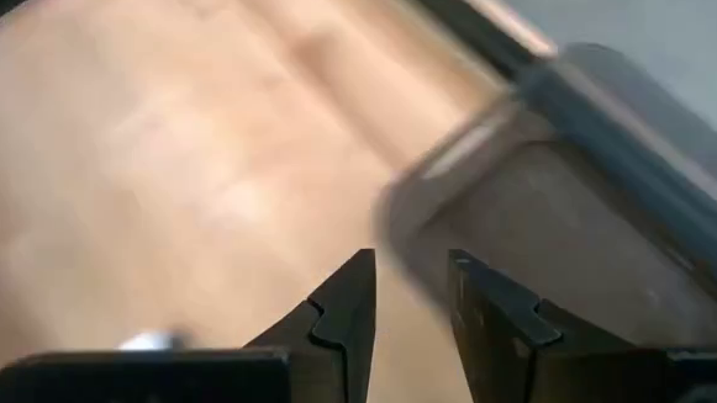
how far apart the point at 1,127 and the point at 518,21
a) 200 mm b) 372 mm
b

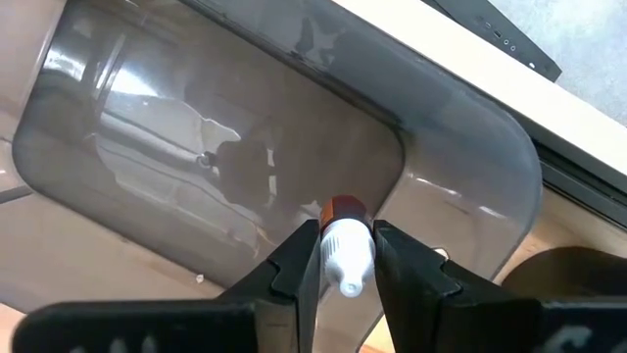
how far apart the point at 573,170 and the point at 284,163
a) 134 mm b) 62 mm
a

